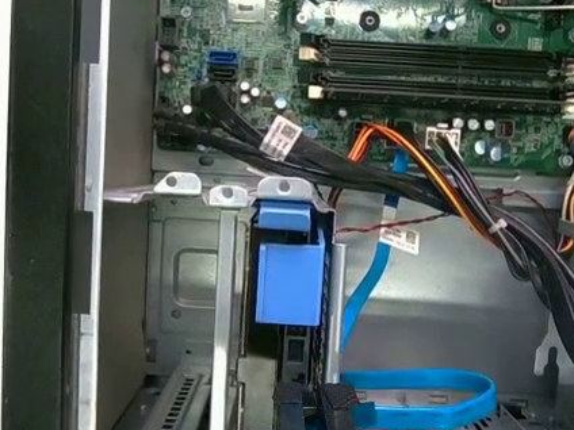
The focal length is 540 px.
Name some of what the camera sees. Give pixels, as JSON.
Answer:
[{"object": "blue flat cable", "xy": [429, 418]}]

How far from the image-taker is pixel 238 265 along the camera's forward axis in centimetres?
18.3

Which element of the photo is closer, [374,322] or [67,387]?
[67,387]

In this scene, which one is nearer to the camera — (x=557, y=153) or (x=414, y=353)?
(x=557, y=153)

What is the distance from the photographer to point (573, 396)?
0.311 metres

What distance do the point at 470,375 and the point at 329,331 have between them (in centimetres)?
6.1

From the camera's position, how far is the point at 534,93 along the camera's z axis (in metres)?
0.298

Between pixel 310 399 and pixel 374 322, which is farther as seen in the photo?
pixel 374 322

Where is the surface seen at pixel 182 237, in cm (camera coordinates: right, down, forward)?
(-6.4, 1.4, 32.8)

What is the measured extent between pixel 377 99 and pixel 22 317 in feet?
0.686

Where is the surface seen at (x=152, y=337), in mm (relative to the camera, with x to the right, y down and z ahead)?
(-83, 75, 331)

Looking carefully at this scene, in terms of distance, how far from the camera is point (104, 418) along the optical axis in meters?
0.237

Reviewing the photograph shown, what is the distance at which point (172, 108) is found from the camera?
0.306m

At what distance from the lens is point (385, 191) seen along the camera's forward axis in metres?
0.260

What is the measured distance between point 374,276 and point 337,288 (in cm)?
8.4

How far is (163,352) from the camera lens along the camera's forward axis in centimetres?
33.2

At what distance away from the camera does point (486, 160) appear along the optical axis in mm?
312

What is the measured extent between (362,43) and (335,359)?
0.187 m
